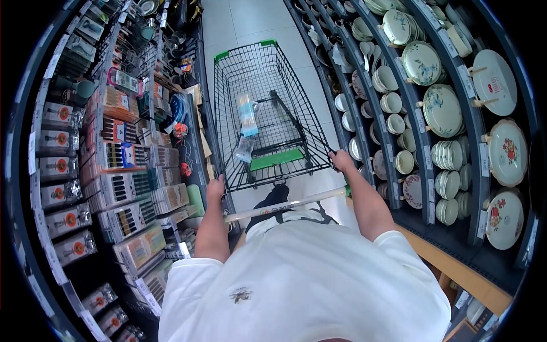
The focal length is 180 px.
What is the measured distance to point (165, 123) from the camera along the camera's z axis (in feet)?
3.694

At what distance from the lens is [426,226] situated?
586 millimetres

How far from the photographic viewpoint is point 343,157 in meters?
0.615

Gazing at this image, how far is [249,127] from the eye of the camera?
1.050 m

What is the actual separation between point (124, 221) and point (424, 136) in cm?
123.6

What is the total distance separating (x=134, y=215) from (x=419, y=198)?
138.9cm

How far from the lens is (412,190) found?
0.784 m

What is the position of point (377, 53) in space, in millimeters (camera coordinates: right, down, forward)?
(640, -753, 772)

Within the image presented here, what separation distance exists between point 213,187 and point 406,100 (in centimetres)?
88.3

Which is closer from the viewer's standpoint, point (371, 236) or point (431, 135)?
point (371, 236)

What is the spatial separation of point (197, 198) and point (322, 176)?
1.037 m

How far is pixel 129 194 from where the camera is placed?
508mm

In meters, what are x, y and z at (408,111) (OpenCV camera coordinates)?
(0.576, -0.270, 0.561)

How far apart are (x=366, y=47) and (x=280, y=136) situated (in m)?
0.825

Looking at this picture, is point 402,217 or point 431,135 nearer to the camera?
point 431,135

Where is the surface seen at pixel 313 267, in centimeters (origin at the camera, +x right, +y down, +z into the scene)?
(6.3, 15.3, 25.5)

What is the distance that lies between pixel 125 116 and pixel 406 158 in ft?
4.759

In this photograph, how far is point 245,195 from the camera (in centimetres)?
151.3

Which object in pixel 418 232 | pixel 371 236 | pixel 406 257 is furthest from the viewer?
pixel 418 232

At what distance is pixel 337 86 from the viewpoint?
130.2 centimetres

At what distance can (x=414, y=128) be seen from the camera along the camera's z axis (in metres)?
0.555

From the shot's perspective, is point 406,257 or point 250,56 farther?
point 250,56

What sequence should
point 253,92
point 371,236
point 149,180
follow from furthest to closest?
point 253,92 → point 149,180 → point 371,236
